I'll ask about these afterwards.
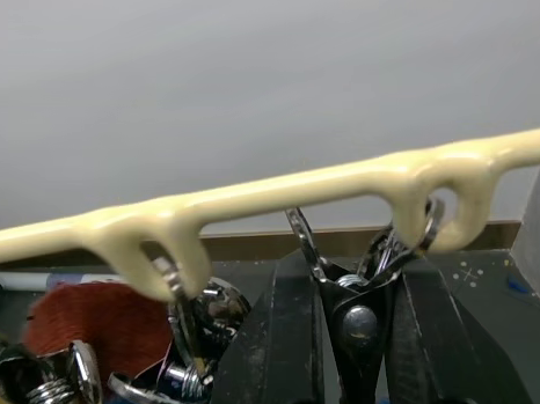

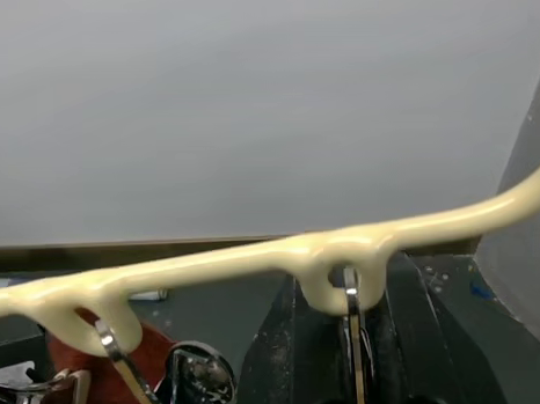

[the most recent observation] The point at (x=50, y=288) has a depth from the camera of 7 cm.
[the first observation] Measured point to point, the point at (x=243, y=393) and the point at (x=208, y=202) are 3 cm apart.
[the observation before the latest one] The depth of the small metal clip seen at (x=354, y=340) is 8 cm.
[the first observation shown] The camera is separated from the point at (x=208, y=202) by 7 cm.
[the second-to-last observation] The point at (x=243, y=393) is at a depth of 6 cm.
